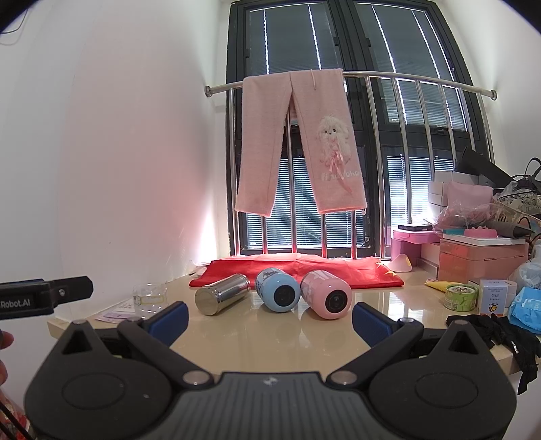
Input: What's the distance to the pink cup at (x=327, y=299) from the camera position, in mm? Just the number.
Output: 449
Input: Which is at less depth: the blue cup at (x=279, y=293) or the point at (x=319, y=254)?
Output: blue cup at (x=279, y=293)
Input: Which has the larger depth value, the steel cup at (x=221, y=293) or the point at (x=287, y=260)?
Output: point at (x=287, y=260)
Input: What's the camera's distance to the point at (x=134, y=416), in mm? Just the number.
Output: 38
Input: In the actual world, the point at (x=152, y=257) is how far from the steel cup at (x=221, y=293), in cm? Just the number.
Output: 37.5
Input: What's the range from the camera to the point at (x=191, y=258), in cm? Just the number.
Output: 100.7
